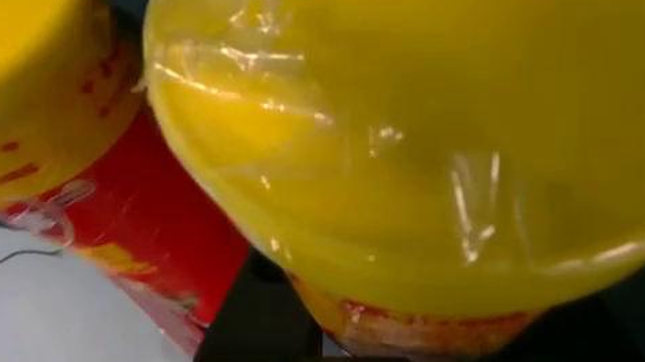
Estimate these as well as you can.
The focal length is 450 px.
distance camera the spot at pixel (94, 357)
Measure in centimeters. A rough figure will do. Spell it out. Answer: one hundred twenty-four centimetres
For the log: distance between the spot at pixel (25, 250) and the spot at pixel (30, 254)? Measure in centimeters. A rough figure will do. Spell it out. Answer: two centimetres
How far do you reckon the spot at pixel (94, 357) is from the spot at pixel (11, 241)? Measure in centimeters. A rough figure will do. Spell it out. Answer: forty-seven centimetres
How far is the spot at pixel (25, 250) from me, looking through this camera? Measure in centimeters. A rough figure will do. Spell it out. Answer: one hundred forty centimetres
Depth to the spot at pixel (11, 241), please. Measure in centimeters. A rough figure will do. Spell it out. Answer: one hundred forty-two centimetres
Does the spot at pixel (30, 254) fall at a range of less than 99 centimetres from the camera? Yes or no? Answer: no
